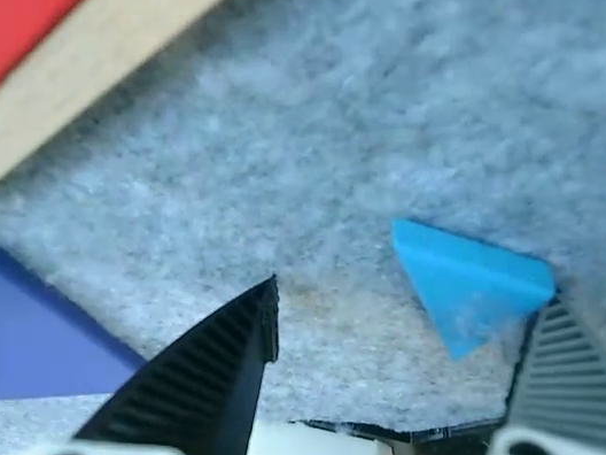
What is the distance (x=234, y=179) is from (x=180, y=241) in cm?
2.4

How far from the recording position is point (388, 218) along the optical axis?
96mm

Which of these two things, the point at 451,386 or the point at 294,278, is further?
the point at 451,386

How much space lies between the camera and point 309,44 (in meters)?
0.073

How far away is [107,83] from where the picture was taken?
72 mm

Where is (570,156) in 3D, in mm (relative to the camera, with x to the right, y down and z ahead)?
(42, -11, 81)

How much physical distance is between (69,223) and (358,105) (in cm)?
6.9

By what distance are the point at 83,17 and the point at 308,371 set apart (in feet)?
0.354

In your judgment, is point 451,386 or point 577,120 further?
point 451,386

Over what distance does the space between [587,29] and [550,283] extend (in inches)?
1.97

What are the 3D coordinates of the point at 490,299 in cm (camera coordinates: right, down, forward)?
(3.7, 1.4, 10.3)

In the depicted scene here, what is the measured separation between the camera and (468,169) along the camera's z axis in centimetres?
8.5

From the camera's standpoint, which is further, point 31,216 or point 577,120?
point 31,216

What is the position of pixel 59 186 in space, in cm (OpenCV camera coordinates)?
(-4.8, -0.8, 10.3)

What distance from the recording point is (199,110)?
8.4 cm

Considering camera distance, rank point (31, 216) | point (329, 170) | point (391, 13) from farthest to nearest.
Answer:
point (31, 216) → point (329, 170) → point (391, 13)

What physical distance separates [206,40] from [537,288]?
7.4 centimetres

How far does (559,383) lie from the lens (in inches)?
3.40

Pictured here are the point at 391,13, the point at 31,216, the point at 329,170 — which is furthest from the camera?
the point at 31,216

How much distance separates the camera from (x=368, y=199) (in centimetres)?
9.3

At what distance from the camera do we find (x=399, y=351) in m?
0.131

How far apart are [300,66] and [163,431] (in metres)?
0.061

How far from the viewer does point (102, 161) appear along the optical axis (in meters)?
0.096
